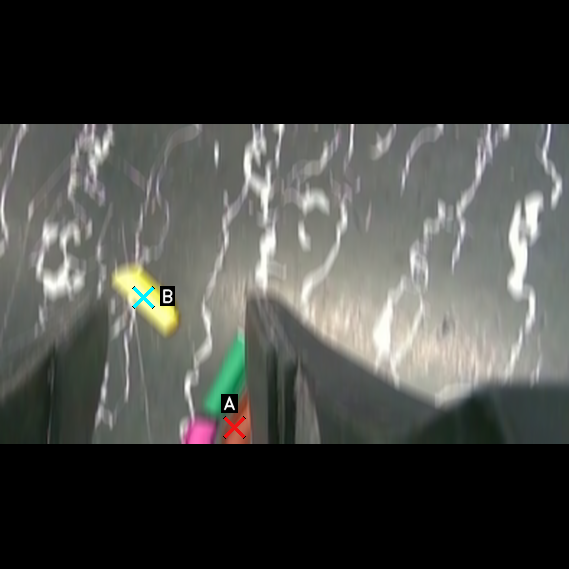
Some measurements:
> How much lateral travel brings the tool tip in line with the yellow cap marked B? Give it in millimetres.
Left: 24 mm.
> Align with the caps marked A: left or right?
Right.
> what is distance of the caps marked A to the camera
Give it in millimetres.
283 mm.
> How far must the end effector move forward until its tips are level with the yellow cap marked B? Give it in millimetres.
89 mm.
